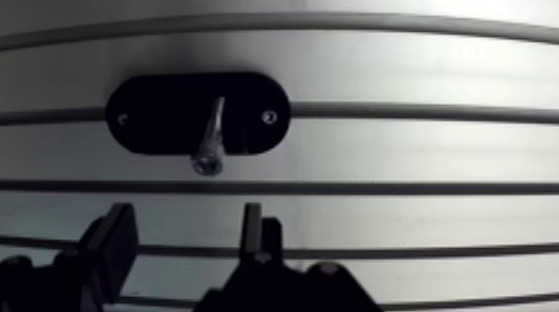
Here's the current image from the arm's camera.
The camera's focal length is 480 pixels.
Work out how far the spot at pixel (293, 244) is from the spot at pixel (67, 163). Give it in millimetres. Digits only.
156
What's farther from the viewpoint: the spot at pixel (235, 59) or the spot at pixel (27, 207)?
spot at pixel (27, 207)
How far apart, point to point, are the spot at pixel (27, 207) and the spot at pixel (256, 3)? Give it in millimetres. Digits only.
214
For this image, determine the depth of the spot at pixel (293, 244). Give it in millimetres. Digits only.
301
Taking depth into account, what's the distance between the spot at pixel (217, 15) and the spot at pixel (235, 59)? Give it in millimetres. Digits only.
26
